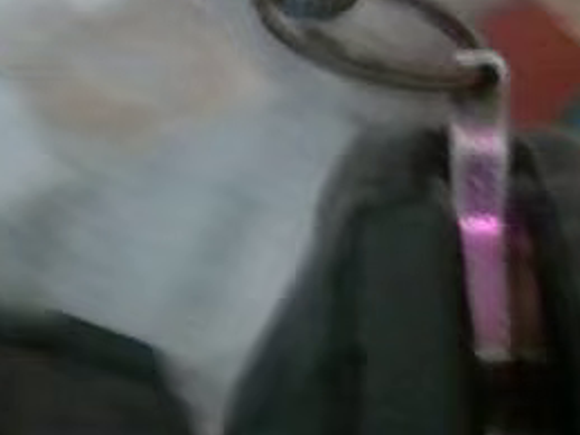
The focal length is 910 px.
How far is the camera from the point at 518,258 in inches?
2.99

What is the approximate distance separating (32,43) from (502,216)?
756 mm

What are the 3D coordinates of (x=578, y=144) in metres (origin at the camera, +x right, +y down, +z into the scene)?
(0.027, -0.007, 0.082)

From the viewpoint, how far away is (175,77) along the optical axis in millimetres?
773

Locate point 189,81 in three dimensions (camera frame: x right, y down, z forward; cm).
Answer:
(-8.4, -11.5, 77.2)

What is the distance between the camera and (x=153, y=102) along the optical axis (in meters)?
0.784

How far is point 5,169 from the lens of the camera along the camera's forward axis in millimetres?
908

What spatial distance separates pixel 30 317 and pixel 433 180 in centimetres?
93.2

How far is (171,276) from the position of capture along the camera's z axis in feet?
3.153

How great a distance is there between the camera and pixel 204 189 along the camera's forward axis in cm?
93.0

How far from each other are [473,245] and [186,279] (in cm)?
89.7

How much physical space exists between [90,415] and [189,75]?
33.3cm

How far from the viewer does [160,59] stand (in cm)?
76.6

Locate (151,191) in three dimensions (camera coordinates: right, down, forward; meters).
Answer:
(-0.135, -0.028, 0.926)

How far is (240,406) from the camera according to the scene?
0.067 metres

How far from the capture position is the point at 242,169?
3.029 ft
